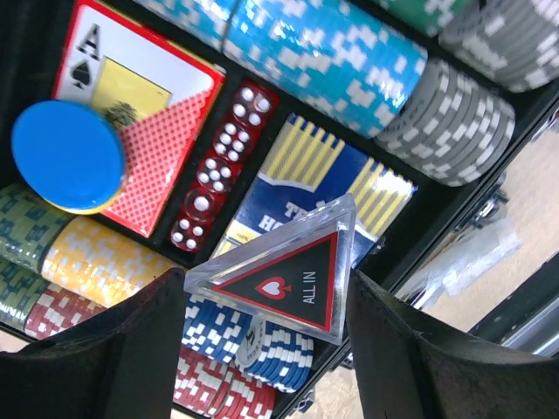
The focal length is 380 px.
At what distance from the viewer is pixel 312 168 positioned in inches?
6.70

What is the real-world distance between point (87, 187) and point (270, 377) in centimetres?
13.3

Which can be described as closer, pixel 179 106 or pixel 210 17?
pixel 210 17

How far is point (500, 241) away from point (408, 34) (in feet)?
0.35

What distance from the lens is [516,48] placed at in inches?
5.15

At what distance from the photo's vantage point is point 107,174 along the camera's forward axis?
0.17 meters

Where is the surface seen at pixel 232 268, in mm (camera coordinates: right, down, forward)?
(-17, 22, 139)

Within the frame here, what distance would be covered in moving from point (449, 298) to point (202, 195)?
0.16 metres

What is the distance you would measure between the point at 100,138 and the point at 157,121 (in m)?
0.03

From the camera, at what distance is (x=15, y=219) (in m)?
0.18

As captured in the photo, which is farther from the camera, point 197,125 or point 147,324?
point 197,125

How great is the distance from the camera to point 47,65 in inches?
6.30

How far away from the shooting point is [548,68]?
0.434 feet

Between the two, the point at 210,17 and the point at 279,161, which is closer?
the point at 210,17

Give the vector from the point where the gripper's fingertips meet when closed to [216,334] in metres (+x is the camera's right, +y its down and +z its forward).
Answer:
(-0.028, 0.035, 0.043)

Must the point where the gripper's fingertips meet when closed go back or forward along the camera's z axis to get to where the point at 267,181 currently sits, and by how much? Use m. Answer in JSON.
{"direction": "forward", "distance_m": 0.027}

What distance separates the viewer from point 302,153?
16.8 cm

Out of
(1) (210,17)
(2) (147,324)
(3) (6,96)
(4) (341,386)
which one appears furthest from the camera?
(4) (341,386)

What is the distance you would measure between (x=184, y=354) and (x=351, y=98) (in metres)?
0.16

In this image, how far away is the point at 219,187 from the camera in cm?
17.7

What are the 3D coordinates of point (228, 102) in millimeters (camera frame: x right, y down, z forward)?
(-22, -46, 165)

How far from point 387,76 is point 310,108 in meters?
0.04

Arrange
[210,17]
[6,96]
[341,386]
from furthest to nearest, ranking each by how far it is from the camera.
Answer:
1. [341,386]
2. [6,96]
3. [210,17]

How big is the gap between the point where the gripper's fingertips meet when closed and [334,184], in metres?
0.06

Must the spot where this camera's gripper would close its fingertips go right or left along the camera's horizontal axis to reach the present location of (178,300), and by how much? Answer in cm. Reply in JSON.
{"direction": "left", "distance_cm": 2.9}

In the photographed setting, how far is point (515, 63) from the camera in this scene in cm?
13.4

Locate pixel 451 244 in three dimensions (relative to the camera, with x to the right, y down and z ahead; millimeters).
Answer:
(91, 19, 201)
